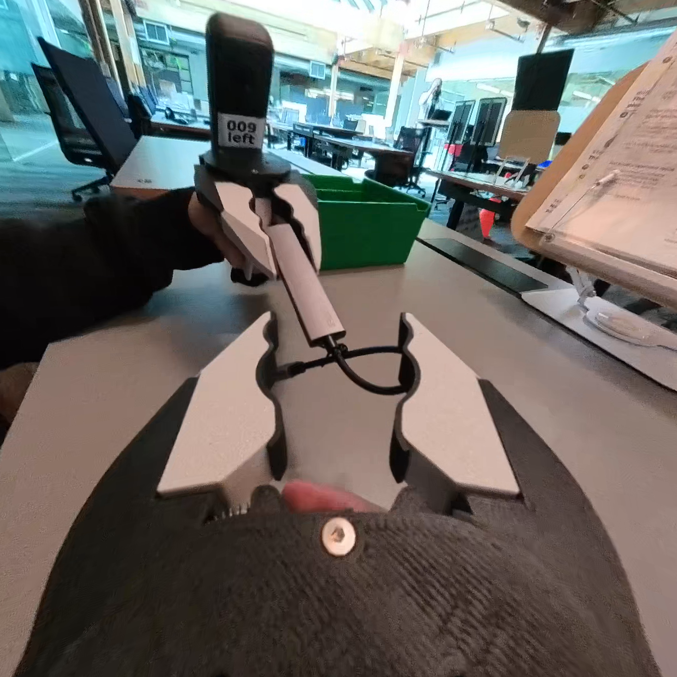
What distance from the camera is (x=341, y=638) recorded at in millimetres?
39

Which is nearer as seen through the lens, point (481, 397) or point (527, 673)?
point (527, 673)

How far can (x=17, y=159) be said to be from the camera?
3.666 metres

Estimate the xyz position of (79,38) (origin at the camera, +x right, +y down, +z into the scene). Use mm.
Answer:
(-4034, -4672, 4431)

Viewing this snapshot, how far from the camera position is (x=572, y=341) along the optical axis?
367 millimetres

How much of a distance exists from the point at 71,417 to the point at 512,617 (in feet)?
0.855

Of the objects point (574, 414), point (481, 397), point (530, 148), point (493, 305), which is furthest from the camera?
point (530, 148)

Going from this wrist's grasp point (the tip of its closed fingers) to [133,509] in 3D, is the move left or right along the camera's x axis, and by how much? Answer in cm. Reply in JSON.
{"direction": "left", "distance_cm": 4.1}

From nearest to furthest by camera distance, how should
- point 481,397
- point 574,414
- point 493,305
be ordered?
point 481,397, point 574,414, point 493,305

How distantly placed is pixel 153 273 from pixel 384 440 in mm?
272

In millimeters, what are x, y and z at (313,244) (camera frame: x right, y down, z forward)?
(-18, -66, 200)

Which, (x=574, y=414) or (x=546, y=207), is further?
(x=546, y=207)

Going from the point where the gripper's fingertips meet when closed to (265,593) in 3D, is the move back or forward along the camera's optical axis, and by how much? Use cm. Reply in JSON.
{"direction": "back", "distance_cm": 10.9}

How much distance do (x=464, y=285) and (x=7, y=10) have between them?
6725 millimetres

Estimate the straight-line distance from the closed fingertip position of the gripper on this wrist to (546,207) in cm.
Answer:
38.0

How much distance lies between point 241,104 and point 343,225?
0.198 meters

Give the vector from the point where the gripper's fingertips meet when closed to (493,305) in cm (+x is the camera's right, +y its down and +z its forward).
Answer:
(23.1, -3.5, 27.0)

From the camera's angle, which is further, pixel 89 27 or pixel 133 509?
pixel 89 27

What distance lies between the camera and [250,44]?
0.193 m

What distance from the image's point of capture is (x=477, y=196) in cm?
189.9

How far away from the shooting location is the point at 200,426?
0.074 m

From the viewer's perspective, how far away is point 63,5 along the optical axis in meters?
4.293

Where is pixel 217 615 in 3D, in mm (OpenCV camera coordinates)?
(-17, 40, 41)

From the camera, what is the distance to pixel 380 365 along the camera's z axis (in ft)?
0.924

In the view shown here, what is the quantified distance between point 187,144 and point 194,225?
1431 millimetres

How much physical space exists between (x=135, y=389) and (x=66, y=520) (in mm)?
92

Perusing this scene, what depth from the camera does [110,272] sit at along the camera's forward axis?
0.871 ft
